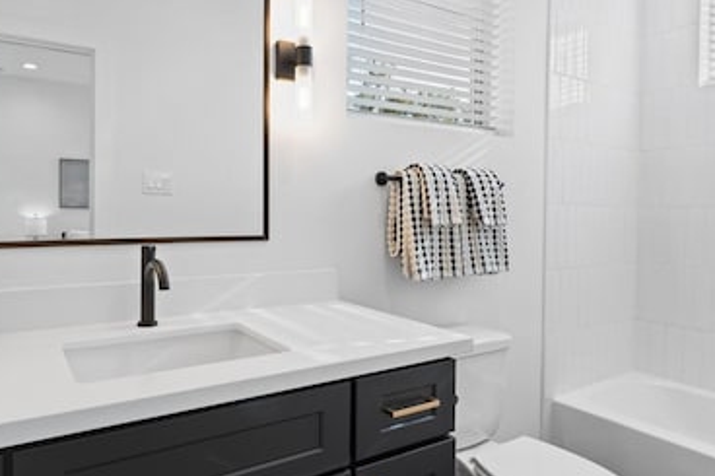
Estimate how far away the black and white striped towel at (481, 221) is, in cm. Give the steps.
Edges: (477, 168), (494, 274)
Real size ≈ 38.5 cm
Size in pixels = √((494 - 477)² + (274 - 168)²) = 107 px
Focal length ≈ 540 px
Distance = focal length · real size / size in pixels = 540 · 38.5 / 107 = 194.3 cm
